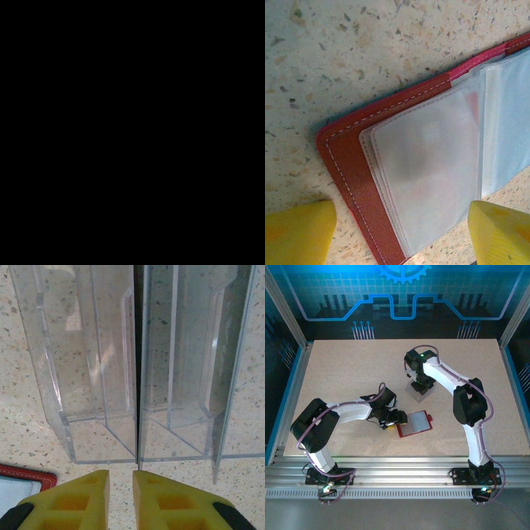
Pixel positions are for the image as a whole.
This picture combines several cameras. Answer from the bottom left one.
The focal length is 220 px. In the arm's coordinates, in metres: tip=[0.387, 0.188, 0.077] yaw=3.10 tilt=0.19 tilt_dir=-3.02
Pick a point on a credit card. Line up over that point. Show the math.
Credit card: pixel (138, 353)
Spot straight below the gripper: (103, 412)
Gap right in the image ~ 0.023 m
Gap up in the image ~ 0.040 m
Image right, in the arm's axes = (cos(yaw), sin(yaw)) = (cos(3.10), sin(3.10)) = (-0.999, 0.042)
Image up, in the arm's axes = (-sin(yaw), cos(yaw)) = (-0.042, -0.999)
Move = gap right * image right + gap up * image up = 0.023 * (-0.999, 0.042) + 0.040 * (-0.042, -0.999) = (-0.025, -0.039) m
Target = tip + move = (0.387, 0.188) + (-0.025, -0.039) = (0.362, 0.149) m
Distance to move = sqrt((-0.025)**2 + (-0.039)**2) = 0.046 m
Already lined up (within 0.02 m)? 0.046 >= 0.02, so no
